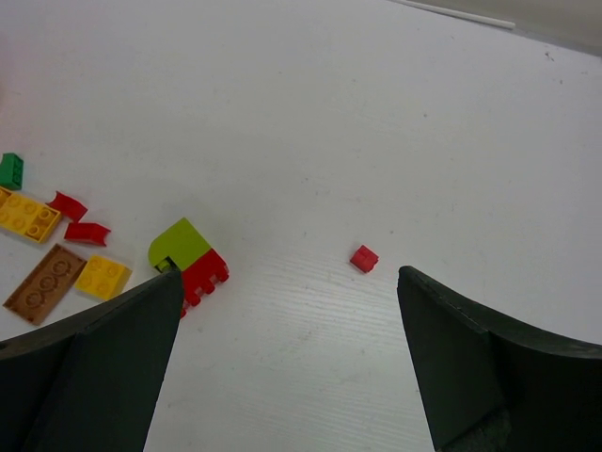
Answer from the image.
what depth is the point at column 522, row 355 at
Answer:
6.4 cm.
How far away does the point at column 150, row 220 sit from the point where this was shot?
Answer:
35.0 cm.
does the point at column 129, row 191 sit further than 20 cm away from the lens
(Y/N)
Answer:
Y.
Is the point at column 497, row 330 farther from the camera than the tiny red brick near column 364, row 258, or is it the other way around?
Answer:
The tiny red brick near column 364, row 258.
